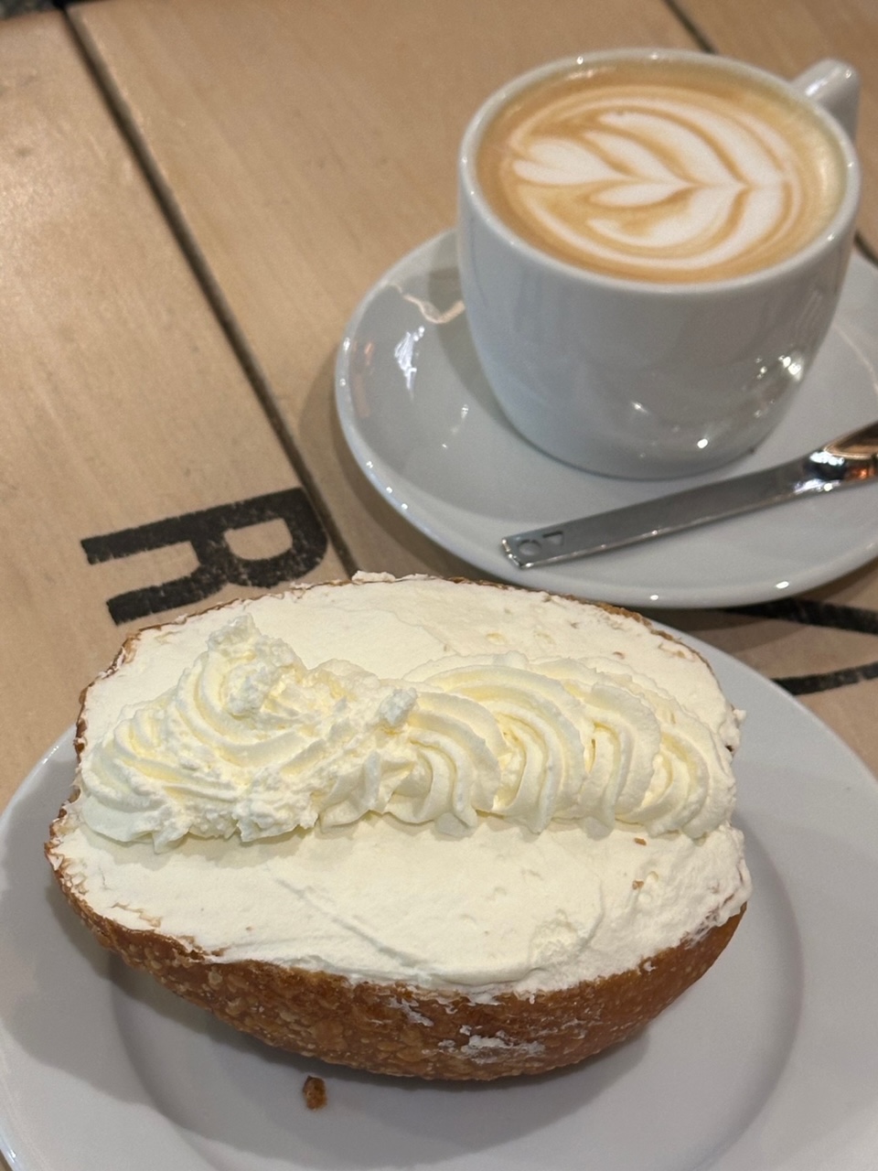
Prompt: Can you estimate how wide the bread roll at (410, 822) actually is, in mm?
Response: 88 millimetres

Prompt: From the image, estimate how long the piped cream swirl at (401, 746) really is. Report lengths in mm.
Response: 115 millimetres

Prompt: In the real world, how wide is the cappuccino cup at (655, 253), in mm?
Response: 93 millimetres

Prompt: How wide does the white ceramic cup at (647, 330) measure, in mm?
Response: 97 millimetres

